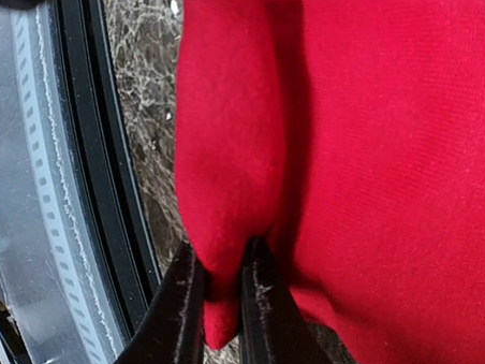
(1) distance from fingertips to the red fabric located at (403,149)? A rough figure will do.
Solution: 5 centimetres
